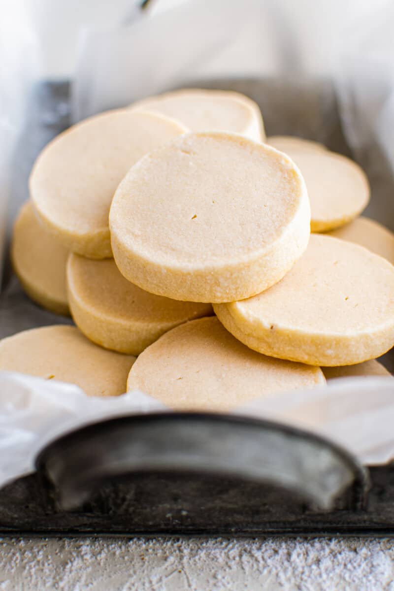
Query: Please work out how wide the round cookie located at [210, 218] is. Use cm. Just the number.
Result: 5.9
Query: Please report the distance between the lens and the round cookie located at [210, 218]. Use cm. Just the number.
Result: 26.3
